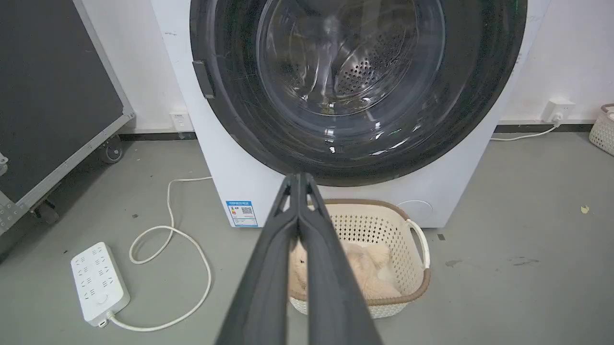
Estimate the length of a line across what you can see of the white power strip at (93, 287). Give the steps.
Real size ≈ 10.8 cm
Edge pixels: (78, 294), (120, 276)
Apparent size = √((120 − 78)² + (294 − 276)²) = 46 px
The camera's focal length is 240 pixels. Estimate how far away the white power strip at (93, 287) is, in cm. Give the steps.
Distance from the camera = focal length × real size ÷ apparent size = 240 × 10.8 ÷ 46 = 56.3 cm
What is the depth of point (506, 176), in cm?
82.5
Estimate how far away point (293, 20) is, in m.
0.379
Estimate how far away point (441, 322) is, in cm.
49.3
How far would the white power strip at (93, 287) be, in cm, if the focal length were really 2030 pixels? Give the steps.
Distance from the camera = focal length × real size ÷ apparent size = 2030 × 10.8 ÷ 46 = 476.6 cm
